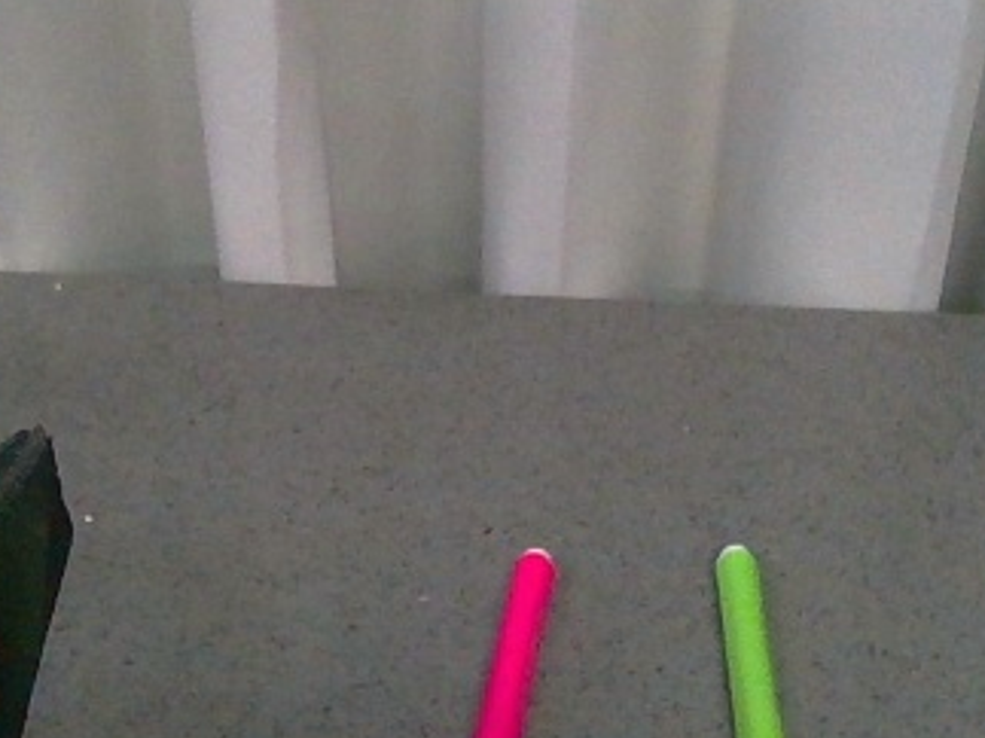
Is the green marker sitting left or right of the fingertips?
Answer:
Right
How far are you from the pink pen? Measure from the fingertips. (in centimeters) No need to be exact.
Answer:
35 cm
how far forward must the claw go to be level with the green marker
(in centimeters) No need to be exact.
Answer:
20 cm
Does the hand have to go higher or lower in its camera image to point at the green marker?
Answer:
Down
